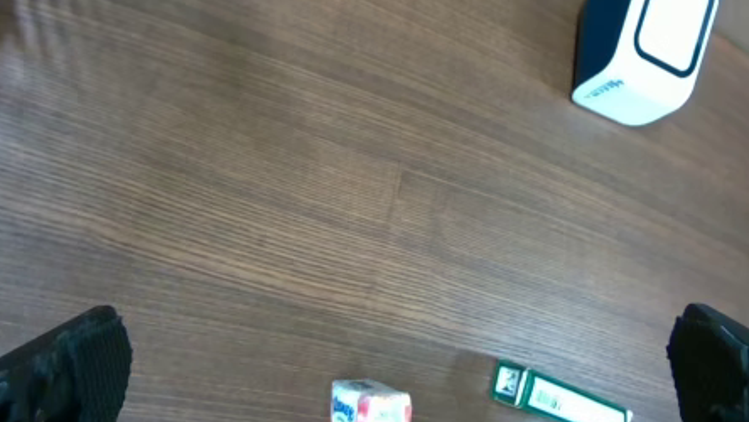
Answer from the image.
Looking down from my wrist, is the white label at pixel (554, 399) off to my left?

no

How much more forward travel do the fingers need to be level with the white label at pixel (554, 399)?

~0.177 meters

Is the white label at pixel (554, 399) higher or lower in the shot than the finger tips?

lower

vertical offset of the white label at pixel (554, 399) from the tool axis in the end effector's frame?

0.237 meters down

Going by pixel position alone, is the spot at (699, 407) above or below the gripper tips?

below

